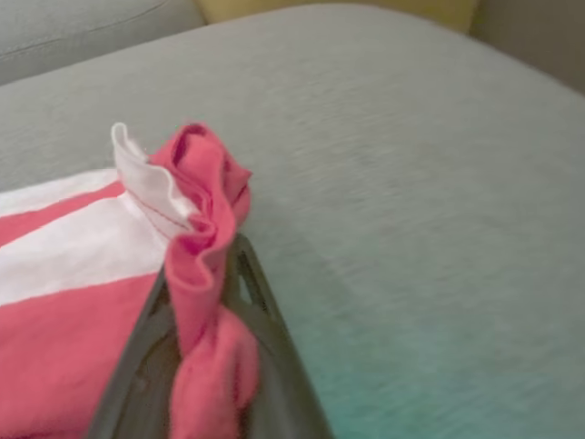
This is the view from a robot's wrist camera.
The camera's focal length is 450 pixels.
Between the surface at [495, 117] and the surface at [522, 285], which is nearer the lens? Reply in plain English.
For the surface at [522, 285] versus the surface at [495, 117], closer to the camera is the surface at [522, 285].
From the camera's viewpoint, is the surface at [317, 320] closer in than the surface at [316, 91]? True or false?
True
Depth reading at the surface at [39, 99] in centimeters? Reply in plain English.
The estimated depth of the surface at [39, 99] from the camera is 23.1 cm.
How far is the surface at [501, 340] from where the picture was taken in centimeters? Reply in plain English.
Along the camera's viewing axis, the surface at [501, 340] is 14.3 cm out.
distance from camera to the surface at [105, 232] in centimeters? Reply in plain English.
The estimated depth of the surface at [105, 232] from the camera is 13.1 cm.
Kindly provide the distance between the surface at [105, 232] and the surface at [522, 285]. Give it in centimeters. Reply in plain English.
The real-world distance between the surface at [105, 232] and the surface at [522, 285] is approximately 13.2 cm.
